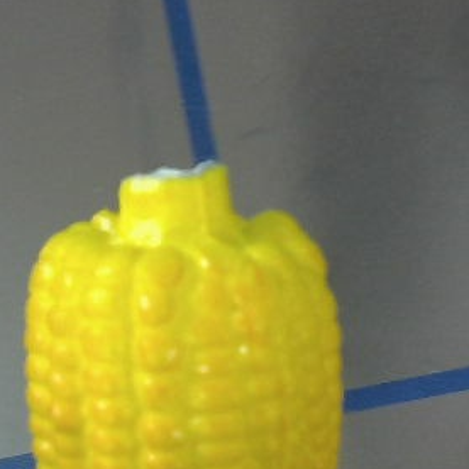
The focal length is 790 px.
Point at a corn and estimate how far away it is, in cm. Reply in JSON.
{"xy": [185, 364], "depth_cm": 10.9}
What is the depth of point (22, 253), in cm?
32.6
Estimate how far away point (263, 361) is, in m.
0.11
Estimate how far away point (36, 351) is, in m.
0.12
